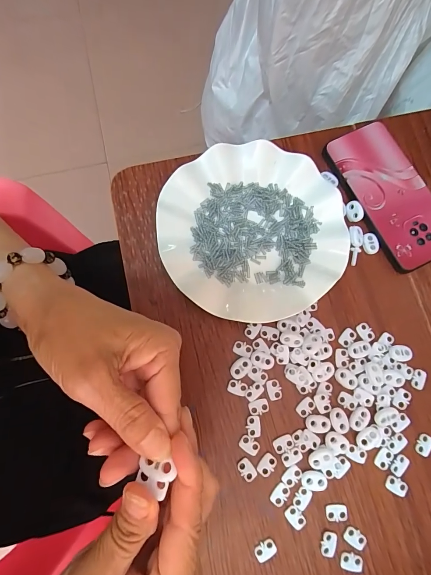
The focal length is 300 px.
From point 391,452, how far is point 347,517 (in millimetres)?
69

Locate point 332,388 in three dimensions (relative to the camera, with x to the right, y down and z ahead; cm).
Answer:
(11.2, 9.7, 29.2)

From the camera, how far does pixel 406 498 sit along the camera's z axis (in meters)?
0.276

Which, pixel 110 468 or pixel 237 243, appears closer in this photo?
pixel 110 468

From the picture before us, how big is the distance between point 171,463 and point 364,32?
0.650 m

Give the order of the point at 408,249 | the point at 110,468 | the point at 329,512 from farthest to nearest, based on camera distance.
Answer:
the point at 408,249, the point at 329,512, the point at 110,468

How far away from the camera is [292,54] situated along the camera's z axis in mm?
505

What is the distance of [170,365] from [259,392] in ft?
0.464

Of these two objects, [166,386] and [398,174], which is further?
[398,174]

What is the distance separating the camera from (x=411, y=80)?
594 millimetres

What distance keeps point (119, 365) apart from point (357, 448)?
24.1 centimetres

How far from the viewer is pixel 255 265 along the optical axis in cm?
31.3

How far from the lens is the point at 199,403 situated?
0.948 feet

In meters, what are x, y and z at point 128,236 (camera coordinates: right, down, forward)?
(-0.092, -0.054, 0.321)

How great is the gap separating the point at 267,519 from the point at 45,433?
0.204 metres

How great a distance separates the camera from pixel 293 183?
32.4cm

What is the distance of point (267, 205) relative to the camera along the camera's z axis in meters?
0.325

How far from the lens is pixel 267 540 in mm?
265

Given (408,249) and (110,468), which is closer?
(110,468)

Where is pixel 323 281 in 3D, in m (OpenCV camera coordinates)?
(0.104, -0.006, 0.293)

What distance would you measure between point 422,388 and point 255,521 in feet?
0.654

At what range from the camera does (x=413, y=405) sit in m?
0.290

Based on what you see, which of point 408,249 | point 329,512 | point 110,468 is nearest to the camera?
point 110,468
